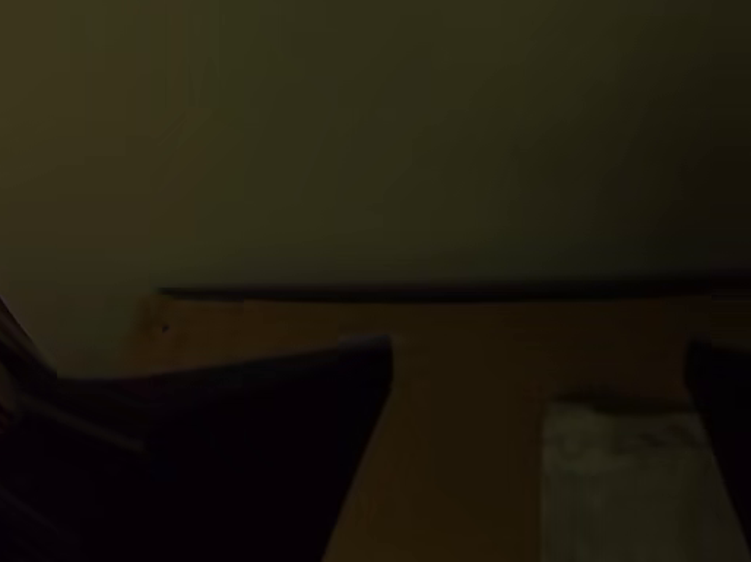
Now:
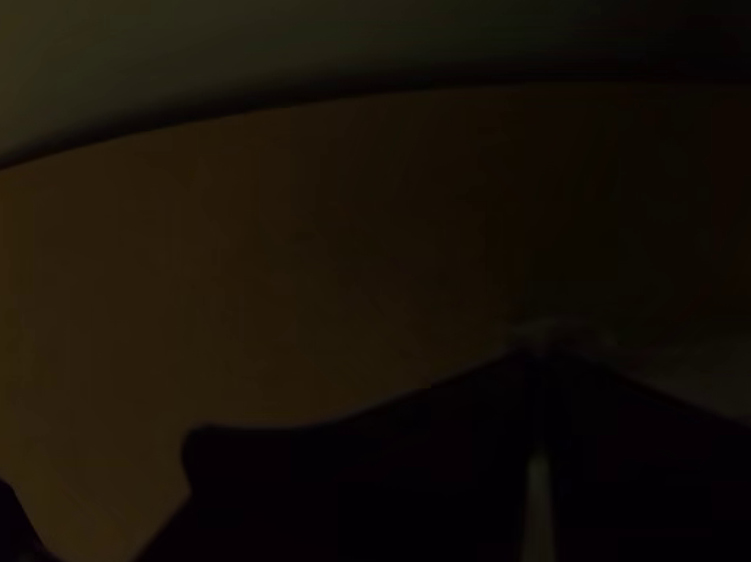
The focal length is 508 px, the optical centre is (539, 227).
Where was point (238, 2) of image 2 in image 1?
[434, 253]
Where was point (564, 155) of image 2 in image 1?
[587, 339]
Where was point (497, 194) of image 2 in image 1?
[556, 355]
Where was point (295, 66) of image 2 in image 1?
[453, 286]
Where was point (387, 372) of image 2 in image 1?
[505, 426]
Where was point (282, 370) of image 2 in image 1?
[454, 424]
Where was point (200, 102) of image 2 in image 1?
[397, 296]
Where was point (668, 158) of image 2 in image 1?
[636, 340]
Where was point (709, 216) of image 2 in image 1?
[654, 366]
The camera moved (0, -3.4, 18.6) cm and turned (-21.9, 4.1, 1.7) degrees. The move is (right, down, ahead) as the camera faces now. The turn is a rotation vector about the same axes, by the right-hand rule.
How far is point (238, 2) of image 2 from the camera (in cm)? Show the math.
Same point in image 1: (434, 253)
Lens distortion: too large to triangulate
Depth: about 12.9 cm
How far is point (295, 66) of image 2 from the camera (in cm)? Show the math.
Same point in image 1: (453, 286)
Lens distortion: too large to triangulate
Depth: about 16.3 cm
